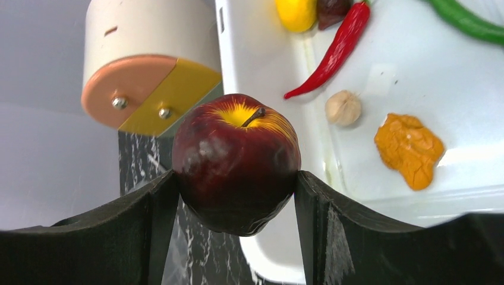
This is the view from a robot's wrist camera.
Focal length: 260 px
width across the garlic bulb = 4.4 cm.
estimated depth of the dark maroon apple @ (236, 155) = 11.4 cm.
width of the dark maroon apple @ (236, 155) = 6.6 cm.
